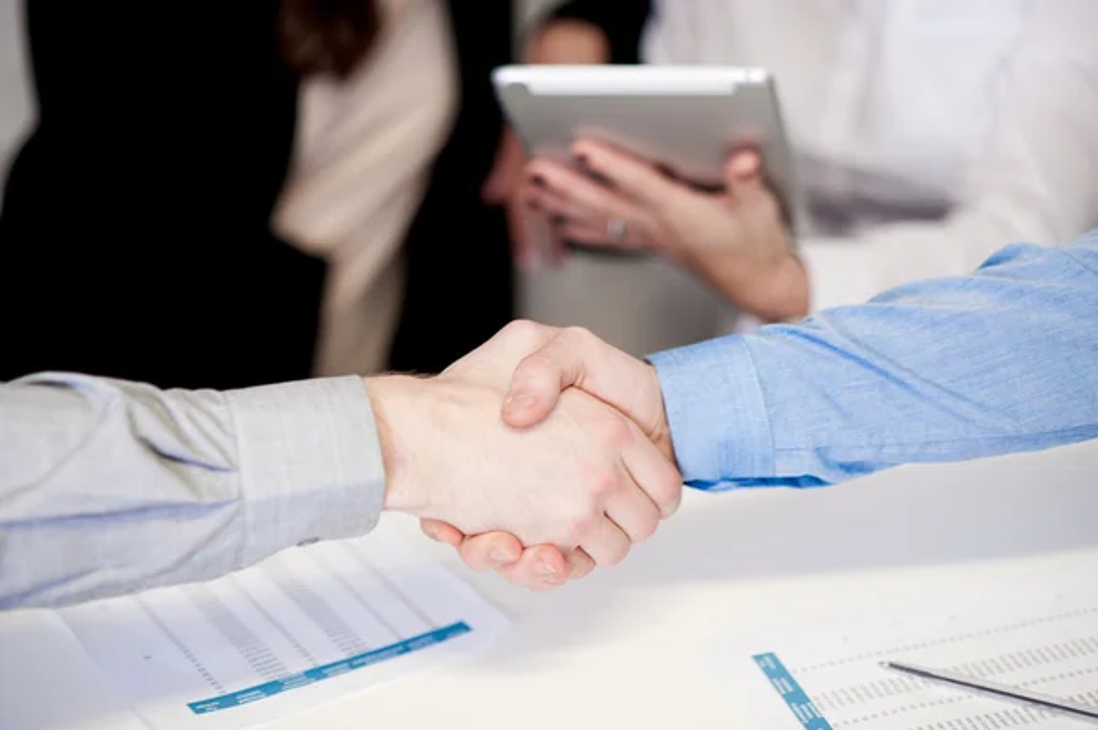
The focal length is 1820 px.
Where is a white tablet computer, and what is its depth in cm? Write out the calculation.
Pixel: (654, 118)
Endpoints: (496, 92), (785, 139)
Size in pixels = √((785 − 496)² + (139 − 92)²) = 293 px
True size ≈ 19.0 cm
Depth = focal length × true size / size in pixels = 1820 × 19.0 / 293 = 118.0 cm
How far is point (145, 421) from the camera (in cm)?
85.2
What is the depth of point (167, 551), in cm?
85.2
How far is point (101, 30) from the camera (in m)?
1.368
